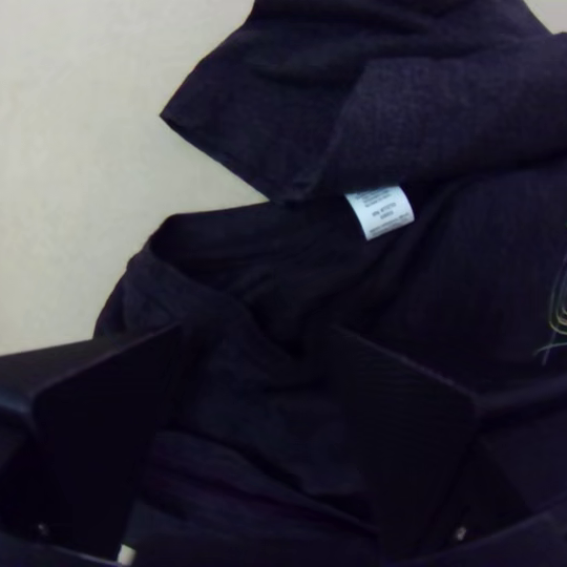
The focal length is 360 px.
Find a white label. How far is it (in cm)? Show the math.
Position in the image: (379, 211)
Endpoints: (373, 190), (390, 231)
Apparent size = √((390 − 373)² + (231 − 190)²) = 44 px
Physical size ≈ 1.5 cm
Distance = focal length × physical size ÷ apparent size = 360 × 1.5 ÷ 44 = 12.3 cm
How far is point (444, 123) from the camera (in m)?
0.098
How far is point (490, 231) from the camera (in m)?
0.108
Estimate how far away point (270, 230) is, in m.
0.131
